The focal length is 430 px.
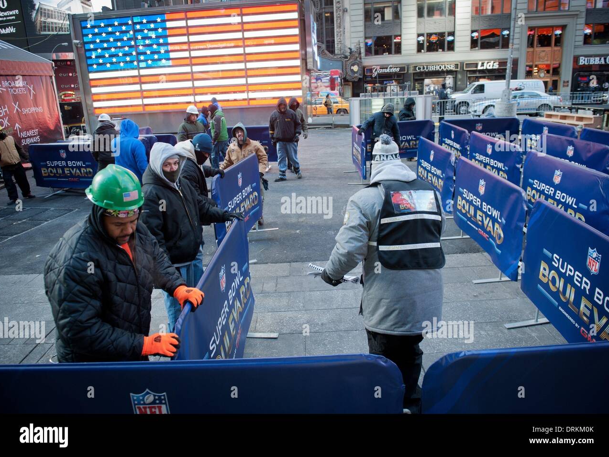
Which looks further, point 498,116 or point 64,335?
point 498,116

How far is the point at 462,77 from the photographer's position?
132 ft

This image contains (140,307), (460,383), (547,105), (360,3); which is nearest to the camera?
(460,383)

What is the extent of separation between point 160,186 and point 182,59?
17.2 metres

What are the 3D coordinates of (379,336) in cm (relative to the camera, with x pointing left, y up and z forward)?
(-53, -77, 305)

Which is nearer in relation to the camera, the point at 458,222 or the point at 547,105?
the point at 458,222

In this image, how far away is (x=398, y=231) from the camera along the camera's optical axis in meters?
2.87

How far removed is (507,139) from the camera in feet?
39.6

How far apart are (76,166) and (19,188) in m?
2.03

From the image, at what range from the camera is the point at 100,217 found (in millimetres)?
2449

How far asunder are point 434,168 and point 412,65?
36294 mm

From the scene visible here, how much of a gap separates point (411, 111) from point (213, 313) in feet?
40.6

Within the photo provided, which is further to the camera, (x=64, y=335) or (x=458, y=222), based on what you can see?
(x=458, y=222)

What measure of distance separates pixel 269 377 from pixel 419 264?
4.38 ft

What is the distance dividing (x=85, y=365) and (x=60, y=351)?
1.86 feet

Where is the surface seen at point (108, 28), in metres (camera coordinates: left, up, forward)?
(8.64, 8.80, 18.93)

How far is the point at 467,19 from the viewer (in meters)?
39.4

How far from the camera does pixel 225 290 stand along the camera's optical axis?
3.41 metres

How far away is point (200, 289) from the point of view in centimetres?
284

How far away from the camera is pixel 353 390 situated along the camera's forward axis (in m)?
2.14

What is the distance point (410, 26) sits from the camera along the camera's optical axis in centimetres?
4054

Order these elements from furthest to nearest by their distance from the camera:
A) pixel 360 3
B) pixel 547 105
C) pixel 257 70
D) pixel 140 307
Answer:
pixel 360 3, pixel 547 105, pixel 257 70, pixel 140 307

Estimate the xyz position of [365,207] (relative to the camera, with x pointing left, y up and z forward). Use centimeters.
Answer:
(-41, 14, 291)
